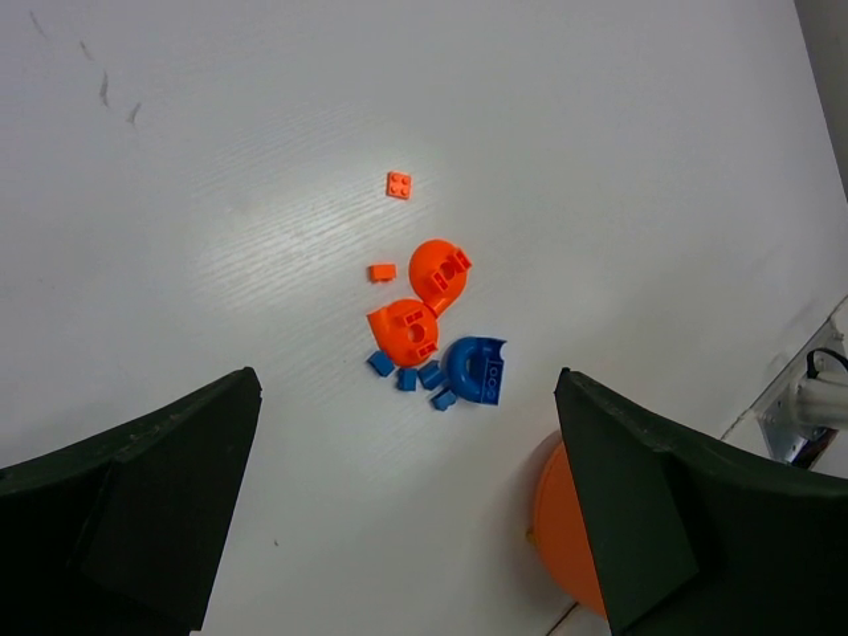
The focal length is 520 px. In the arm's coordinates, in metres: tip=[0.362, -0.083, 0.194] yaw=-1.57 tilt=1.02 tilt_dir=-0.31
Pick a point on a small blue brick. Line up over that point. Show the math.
Small blue brick: pixel (378, 361)
Where the gripper would land: (276, 370)
Error right in the image ≈ 0.066 m
Error up in the image ≈ 0.005 m
Image right, in the arm's axes = (cos(yaw), sin(yaw)) = (cos(-1.57), sin(-1.57)) = (0.001, -1.000)
Image up, in the arm's axes = (-sin(yaw), cos(yaw)) = (1.000, 0.001)
Move = error right × image right + error up × image up = 0.066 × (0.001, -1.000) + 0.005 × (1.000, 0.001) = (0.005, -0.066) m
New position = tip + move = (0.362, -0.083) + (0.005, -0.066) = (0.367, -0.149) m
Length of the move = √(0.005² + (-0.066)²) = 0.066 m
Lined up before the move (within 0.02 m)? 0.066 ≥ 0.02, so no
